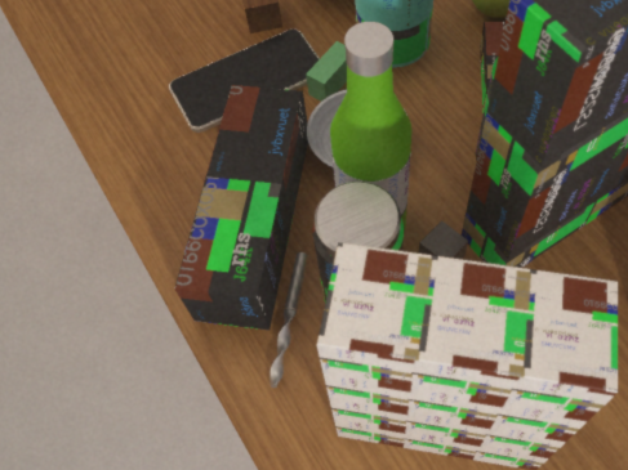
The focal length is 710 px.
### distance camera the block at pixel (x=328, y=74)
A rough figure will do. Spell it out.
six hundred ninety millimetres

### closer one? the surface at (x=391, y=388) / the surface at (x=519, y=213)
the surface at (x=391, y=388)

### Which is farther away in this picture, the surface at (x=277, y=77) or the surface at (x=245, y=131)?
the surface at (x=277, y=77)

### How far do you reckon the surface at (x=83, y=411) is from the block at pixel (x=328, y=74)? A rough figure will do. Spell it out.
seven hundred ninety-eight millimetres

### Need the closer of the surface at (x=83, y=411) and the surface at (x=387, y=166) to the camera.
the surface at (x=387, y=166)

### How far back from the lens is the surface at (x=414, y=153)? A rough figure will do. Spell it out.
six hundred seventy-five millimetres

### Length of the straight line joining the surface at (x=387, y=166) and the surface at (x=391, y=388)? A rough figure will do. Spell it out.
one hundred seventy-two millimetres

